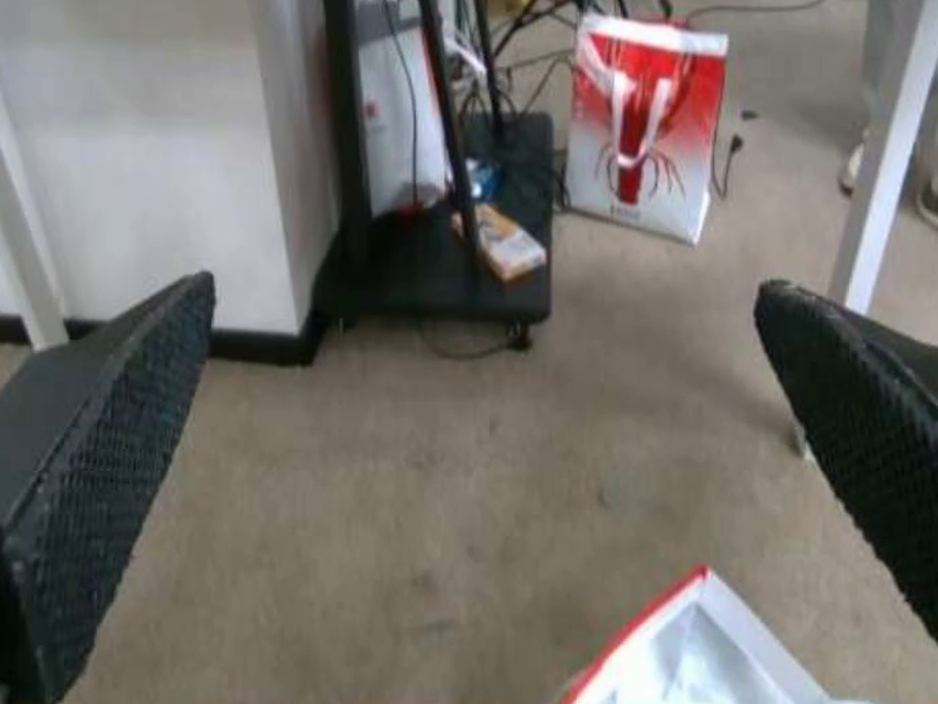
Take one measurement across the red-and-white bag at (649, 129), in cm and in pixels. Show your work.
True size ≈ 27.9 cm
Edge pixels: (570, 119), (714, 138)
Size in the image = sqrt((714 - 570)^2 + (138 - 119)^2) = 145 px
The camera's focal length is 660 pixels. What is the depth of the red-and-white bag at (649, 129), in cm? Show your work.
Distance = focal length * true size / size in the image = 660 * 27.9 / 145 = 127.0 cm
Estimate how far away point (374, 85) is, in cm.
113.0
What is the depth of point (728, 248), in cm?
131.1
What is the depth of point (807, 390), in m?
0.105
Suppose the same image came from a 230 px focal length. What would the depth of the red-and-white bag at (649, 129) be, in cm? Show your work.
Distance = focal length * true size / size in the image = 230 * 27.9 / 145 = 44.3 cm
